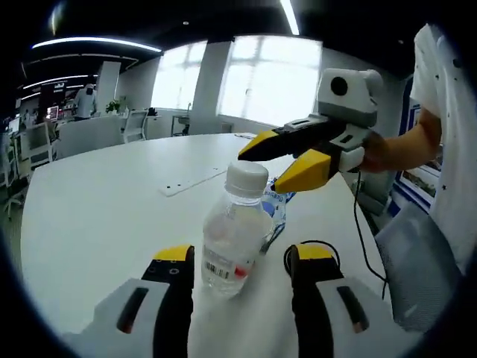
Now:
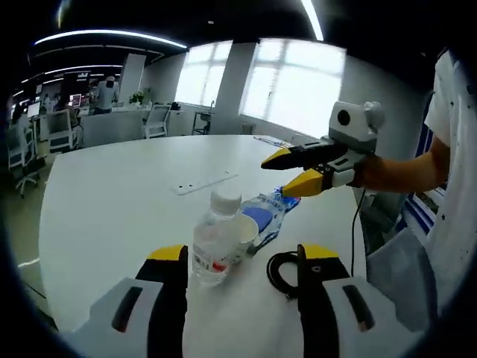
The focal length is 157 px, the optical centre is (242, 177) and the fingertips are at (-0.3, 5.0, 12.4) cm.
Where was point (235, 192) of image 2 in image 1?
[257, 165]
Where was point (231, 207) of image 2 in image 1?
[257, 186]
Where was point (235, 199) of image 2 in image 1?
[262, 174]
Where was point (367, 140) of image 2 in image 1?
[372, 112]
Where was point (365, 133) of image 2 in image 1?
[367, 103]
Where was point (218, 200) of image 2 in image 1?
[239, 176]
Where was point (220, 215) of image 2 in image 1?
[243, 197]
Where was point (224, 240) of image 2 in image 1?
[245, 235]
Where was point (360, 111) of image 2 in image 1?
[359, 78]
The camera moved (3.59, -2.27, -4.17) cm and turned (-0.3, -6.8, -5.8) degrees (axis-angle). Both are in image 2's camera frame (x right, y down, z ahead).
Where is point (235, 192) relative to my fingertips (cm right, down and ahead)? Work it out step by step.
In image 1: (257, 165)
Lens distortion: small
Without the rotation = (257, 165) rotated by (0.3, 6.8, 5.8) degrees = (277, 166)
Disparity in x = 277 − 235 = 42 px
Pixels from centre = 277 − 242 = 35 px
Depth = (focal length × move right − pixels from centre × move ahead) ÷ disparity = (157 × 3.59 − 35 × (-4.17)) ÷ 42 = (563.63 − (-145.95)) ÷ 42 = 709.58 ÷ 42 = 16.9 cm
Right of the camera = (x − centre x) × depth ÷ focal length = (235 − 242) × 16.9 ÷ 157 = -0.8 cm
Down from the camera = (y − centre y) × depth ÷ focal length = (192 − 177) × 16.9 ÷ 157 = 1.6 cm
From the fingertips = (right, down, depth) − fingertips = (-0.8, 1.6, 16.9) − (-0.3, 5.0, 12.4) = (-0.5, -3.4, 4.5) cm
Would closing now pinch that exact spot? no
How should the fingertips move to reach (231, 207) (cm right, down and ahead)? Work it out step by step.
In image 1: (257, 186)
Lens distortion: small
Without the rotation = (257, 186) rotated by (0.3, 6.8, 5.8) degrees = (275, 188)
Disparity in x = 275 − 231 = 44 px
Pixels from centre = 275 − 242 = 33 px
Depth = (focal length × move right − pixels from centre × move ahead) ÷ disparity = (157 × 3.59 − 33 × (-4.17)) ÷ 44 = (563.63 − (-137.61)) ÷ 44 = 701.24 ÷ 44 = 15.9 cm
Right of the camera ≈ -1.2 cm
Down from the camera ≈ 3.2 cm
From the fingertips = (right, down, depth) − fingertips = (-1.2, 3.2, 15.9) − (-0.3, 5.0, 12.4) = (-0.9, -1.8, 3.5) cm
Would closing now pinch that exact spot? no
